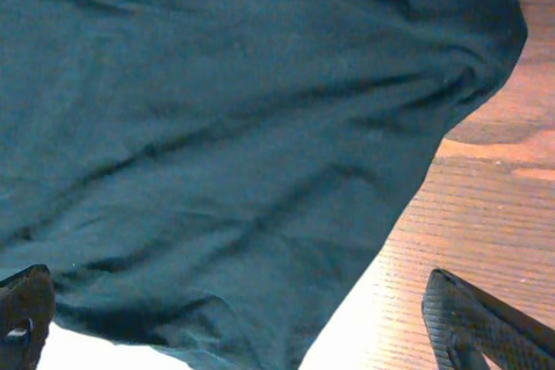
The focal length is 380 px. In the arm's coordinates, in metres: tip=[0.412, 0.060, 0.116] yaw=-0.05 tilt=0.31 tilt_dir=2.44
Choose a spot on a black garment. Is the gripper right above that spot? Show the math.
Black garment: pixel (173, 115)
Spot straight below the gripper: (293, 169)
Gap right in the picture ≈ -0.072 m
Gap up in the picture ≈ 0.027 m
Picture right, in the arm's axes = (cos(yaw), sin(yaw)) = (cos(-0.05), sin(-0.05)) = (0.999, -0.050)
Picture up, in the arm's axes = (-sin(yaw), cos(yaw)) = (0.050, 0.999)
Move = gap right × picture right + gap up × picture up = -0.072 × (0.999, -0.050) + 0.027 × (0.050, 0.999) = (-0.071, 0.031) m
New position = tip + move = (0.412, 0.060) + (-0.071, 0.031) = (0.341, 0.091) m
Length of the move = √((-0.071)² + 0.031²) = 0.077 m
Lined up (within 0.02 m)? 0.077 ≥ 0.02, so no
